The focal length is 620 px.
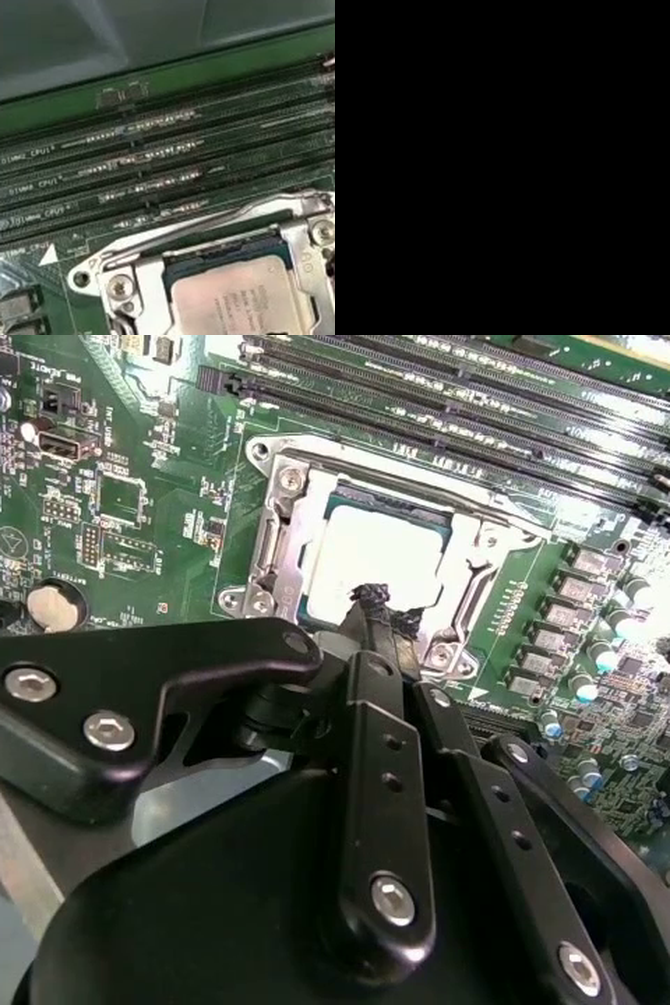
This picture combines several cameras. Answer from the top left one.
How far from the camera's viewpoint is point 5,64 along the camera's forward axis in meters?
0.160

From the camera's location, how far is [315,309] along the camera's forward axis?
0.205m

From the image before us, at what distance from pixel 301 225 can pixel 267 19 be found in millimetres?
71

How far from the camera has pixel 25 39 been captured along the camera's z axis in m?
0.138

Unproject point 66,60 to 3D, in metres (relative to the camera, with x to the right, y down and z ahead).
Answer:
(-0.027, -0.029, 0.168)

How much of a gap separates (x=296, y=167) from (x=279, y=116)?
1.8 centimetres

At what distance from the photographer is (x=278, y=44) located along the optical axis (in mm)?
206

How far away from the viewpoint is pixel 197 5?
0.138 meters

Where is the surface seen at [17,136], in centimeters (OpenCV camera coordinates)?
(-4.9, -1.1, 20.8)

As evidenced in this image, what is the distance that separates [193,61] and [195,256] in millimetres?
65

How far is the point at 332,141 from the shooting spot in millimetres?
206

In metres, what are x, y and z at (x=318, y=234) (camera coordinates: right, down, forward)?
(0.051, 0.022, 0.205)

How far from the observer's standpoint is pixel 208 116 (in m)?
0.208

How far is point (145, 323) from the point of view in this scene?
0.207 metres

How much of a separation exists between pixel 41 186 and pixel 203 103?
2.37 inches

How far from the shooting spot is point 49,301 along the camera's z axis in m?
0.212

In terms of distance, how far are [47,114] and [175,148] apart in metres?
0.044

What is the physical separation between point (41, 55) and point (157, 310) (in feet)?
0.307
